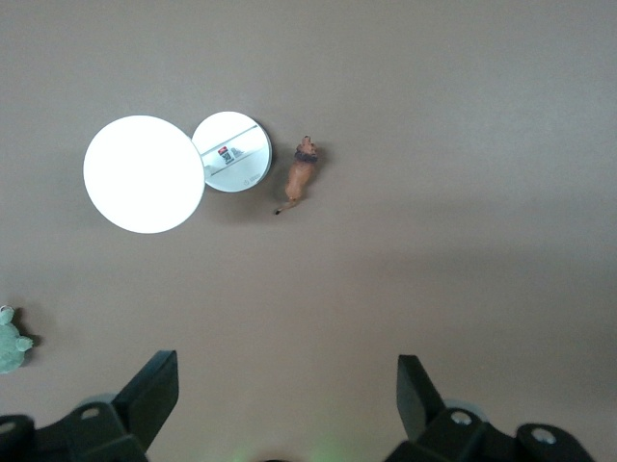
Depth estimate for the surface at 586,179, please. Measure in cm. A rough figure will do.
about 59 cm
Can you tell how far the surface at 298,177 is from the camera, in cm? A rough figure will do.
about 54 cm
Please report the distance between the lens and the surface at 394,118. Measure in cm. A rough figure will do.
about 57 cm
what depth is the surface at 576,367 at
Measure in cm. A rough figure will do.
about 65 cm
